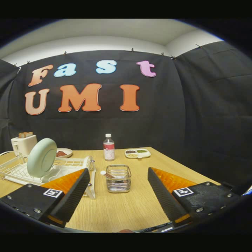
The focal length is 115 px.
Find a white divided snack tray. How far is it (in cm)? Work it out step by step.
Position in the image: (137, 153)
Opposite edges: (124, 153), (150, 153)
Apparent span = 150 - 124 = 26 px
Actual span ≈ 16.2 cm
Distance = focal length × actual span / apparent span = 115 × 16.2 / 26 = 71.7 cm
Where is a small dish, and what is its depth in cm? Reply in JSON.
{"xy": [64, 152], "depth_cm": 73.9}
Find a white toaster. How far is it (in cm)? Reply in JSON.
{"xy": [24, 144], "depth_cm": 56.0}
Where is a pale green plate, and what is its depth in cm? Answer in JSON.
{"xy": [41, 157], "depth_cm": 30.8}
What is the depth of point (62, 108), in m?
0.84
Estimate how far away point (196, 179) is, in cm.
33.3
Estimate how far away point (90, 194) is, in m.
0.29
